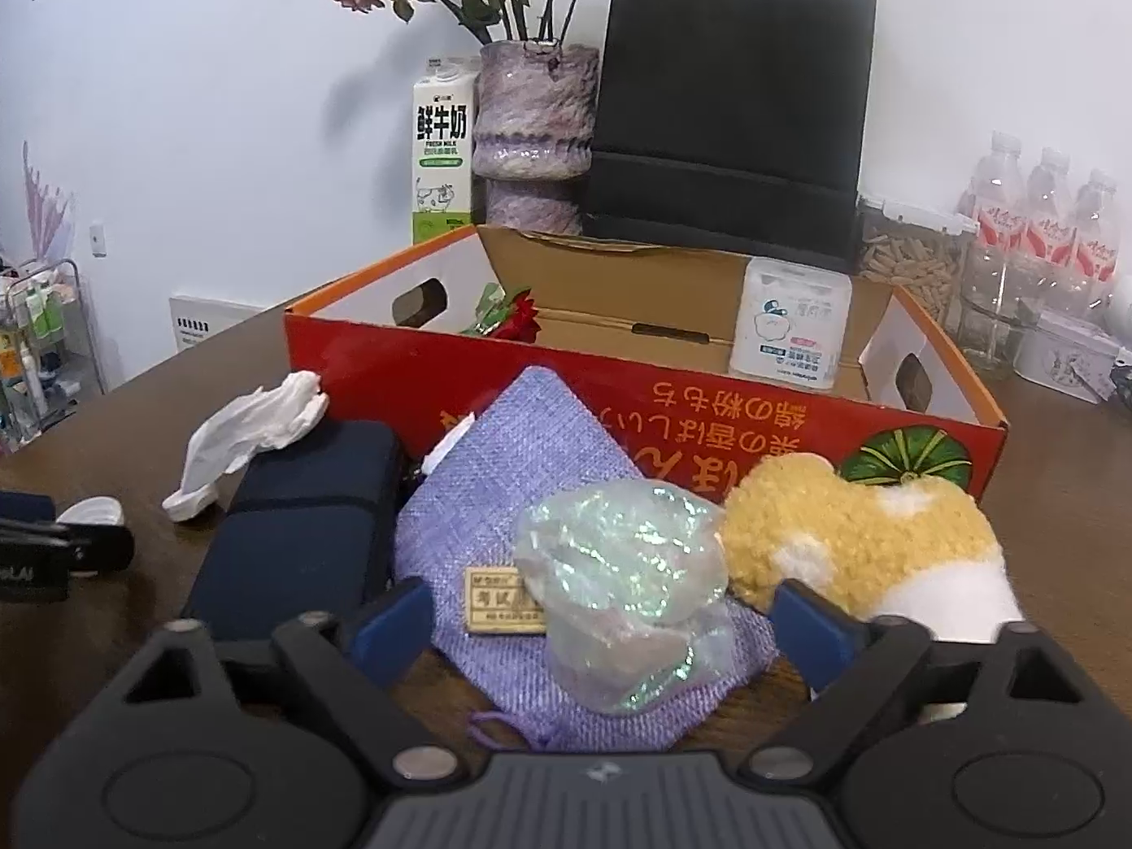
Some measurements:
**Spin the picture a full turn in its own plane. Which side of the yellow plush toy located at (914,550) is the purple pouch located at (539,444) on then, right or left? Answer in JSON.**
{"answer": "left"}

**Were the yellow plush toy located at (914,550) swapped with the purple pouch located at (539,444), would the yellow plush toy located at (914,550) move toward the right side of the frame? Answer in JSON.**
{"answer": "no"}

